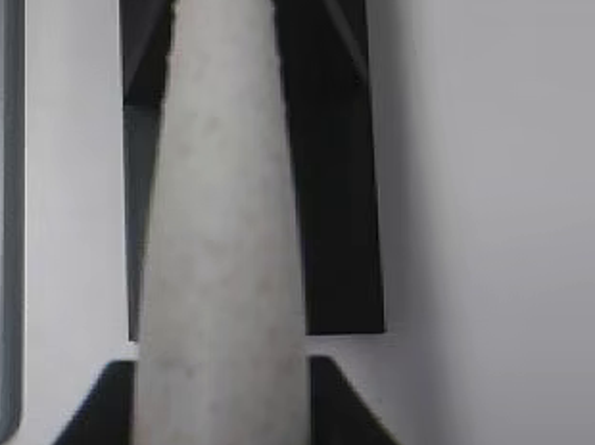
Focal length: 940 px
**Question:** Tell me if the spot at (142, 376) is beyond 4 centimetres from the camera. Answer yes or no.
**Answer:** yes

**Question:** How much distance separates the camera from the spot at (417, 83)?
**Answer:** It's about 29.9 centimetres away.

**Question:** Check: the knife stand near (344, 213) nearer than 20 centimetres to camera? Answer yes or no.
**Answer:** no

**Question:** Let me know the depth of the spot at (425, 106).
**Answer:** It's about 29.8 centimetres away.

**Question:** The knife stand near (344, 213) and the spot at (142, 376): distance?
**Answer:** Looks like 19.8 centimetres.

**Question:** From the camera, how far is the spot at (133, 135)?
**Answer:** 29.0 centimetres, roughly.

